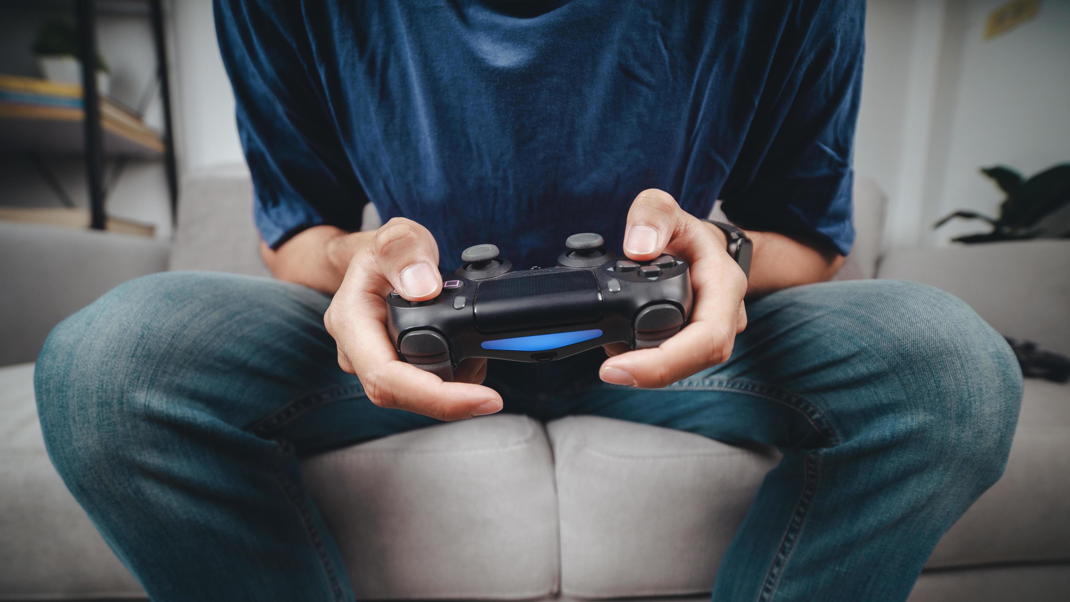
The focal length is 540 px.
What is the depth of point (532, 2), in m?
0.397
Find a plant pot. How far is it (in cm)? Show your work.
Location: (68, 71)
Edges: (37, 61), (110, 84)
Size in the image = √((110 - 37)² + (84 - 61)²) = 77 px
True size ≈ 14.1 cm
Depth = focal length × true size / size in the image = 540 × 14.1 / 77 = 98.9 cm
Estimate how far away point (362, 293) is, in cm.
30.0
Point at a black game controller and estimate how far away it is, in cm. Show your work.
Location: (542, 307)
Edges: (386, 327), (690, 288)
Size in the image = √((690 - 386)² + (327 - 288)²) = 306 px
True size ≈ 15.2 cm
Depth = focal length × true size / size in the image = 540 × 15.2 / 306 = 26.8 cm
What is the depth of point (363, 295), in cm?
29.9
